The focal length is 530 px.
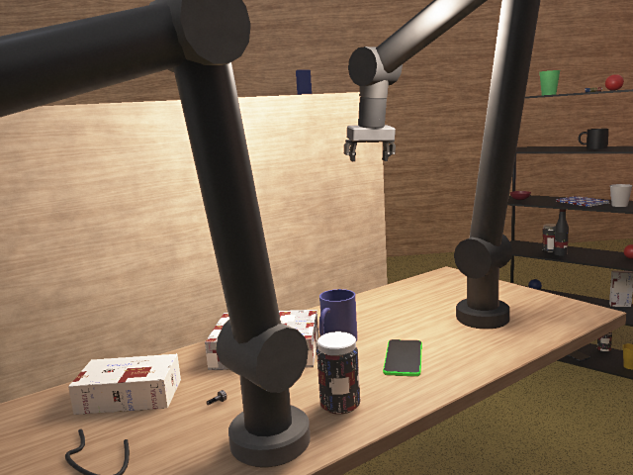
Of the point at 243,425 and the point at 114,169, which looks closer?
the point at 243,425

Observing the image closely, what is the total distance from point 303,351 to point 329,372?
0.379 ft

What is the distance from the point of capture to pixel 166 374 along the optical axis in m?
0.94

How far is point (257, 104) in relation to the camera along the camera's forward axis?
1515 millimetres

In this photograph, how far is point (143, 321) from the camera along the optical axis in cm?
142.3

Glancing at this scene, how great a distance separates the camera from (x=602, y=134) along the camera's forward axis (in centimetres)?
242.4

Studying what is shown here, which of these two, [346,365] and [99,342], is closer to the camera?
[346,365]

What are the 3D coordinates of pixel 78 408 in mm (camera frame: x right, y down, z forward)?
(-415, 298, 932)

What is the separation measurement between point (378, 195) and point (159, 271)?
30.78 inches

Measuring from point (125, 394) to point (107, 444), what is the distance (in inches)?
4.03

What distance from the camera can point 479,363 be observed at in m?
1.02

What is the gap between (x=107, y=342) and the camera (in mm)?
1376

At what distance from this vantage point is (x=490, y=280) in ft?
3.84

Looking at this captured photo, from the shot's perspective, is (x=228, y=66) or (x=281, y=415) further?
(x=281, y=415)

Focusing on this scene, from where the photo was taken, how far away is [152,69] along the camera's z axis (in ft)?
1.99

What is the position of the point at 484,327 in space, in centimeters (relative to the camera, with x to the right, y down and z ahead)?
(36.7, 19.6, 117.0)

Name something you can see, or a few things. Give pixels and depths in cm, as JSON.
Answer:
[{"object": "jar", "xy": [338, 372], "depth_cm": 85.9}, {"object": "phone", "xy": [403, 358], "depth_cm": 104.5}, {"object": "mug", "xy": [338, 312], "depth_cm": 111.4}]

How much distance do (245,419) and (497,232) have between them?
66.7 centimetres
